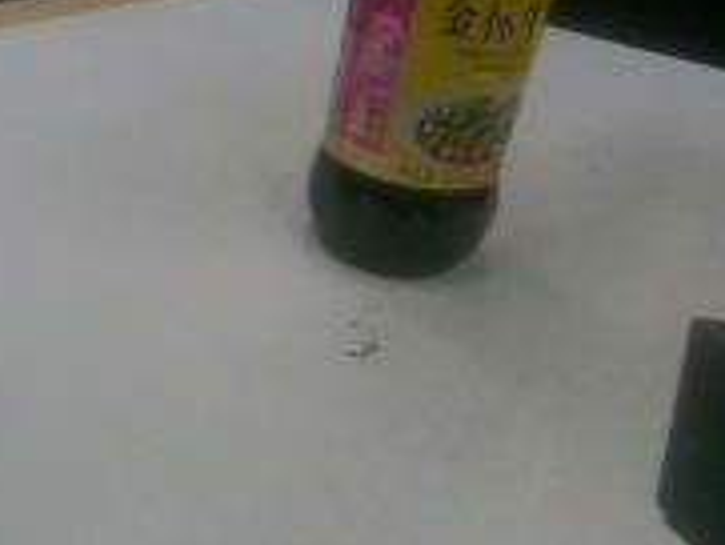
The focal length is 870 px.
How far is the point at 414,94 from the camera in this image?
0.279 metres

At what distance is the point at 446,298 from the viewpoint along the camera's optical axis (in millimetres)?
302

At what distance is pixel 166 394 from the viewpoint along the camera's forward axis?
23.0 cm

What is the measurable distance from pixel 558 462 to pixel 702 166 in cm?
26.0

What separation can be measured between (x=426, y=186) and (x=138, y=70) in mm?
212

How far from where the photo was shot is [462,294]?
308mm

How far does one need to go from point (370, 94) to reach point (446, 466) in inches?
4.74

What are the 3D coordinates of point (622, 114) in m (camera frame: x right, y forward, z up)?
(0.135, 0.505, 0.084)

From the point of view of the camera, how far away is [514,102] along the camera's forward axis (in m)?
0.293

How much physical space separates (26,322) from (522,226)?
20.1 cm

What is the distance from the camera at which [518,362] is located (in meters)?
0.278

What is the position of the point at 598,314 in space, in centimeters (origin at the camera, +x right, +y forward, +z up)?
(7.7, 31.4, -1.4)

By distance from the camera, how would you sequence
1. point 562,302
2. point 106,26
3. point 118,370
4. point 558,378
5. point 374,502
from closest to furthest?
point 374,502 → point 118,370 → point 558,378 → point 562,302 → point 106,26

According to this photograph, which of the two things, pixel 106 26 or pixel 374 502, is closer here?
pixel 374 502

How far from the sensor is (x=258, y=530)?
197 millimetres

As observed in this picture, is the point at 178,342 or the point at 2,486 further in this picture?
the point at 178,342

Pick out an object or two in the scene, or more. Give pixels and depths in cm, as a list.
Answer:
- bottle (438, 62): 27.5 cm

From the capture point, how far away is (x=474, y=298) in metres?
0.306
